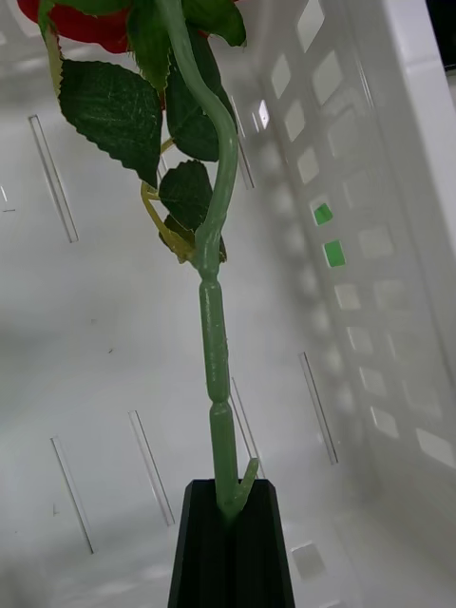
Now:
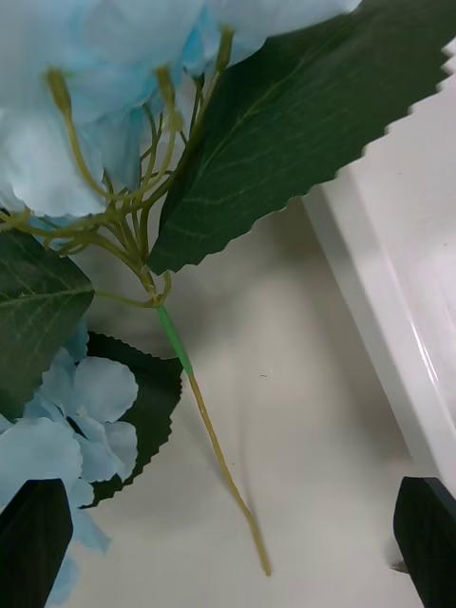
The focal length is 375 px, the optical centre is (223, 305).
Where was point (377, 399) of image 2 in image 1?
out of view
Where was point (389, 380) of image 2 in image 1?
out of view
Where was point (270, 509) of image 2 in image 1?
out of view
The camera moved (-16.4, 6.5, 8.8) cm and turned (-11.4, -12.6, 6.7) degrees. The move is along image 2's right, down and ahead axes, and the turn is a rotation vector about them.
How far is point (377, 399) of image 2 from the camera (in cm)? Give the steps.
Same point in image 1: out of view, so can't triangulate
Depth by eye ≈ 18.3 cm
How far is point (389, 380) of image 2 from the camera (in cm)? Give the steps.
Same point in image 1: out of view, so can't triangulate
Depth by eye ≈ 14.8 cm
